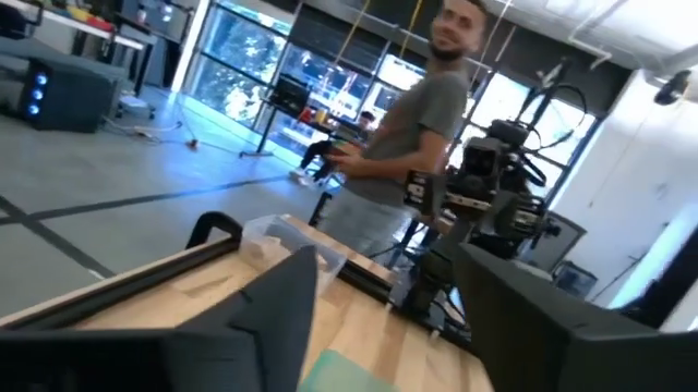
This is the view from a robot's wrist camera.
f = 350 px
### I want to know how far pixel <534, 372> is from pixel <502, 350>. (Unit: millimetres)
About 12 millimetres.

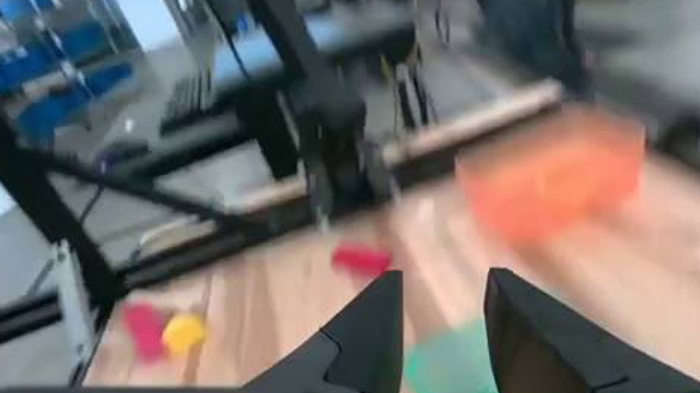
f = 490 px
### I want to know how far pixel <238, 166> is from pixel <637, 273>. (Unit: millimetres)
About 856 millimetres.

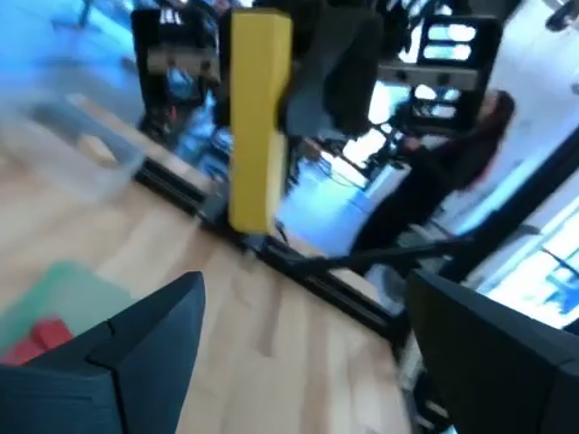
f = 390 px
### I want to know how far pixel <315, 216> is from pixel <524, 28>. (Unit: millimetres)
About 2912 millimetres.

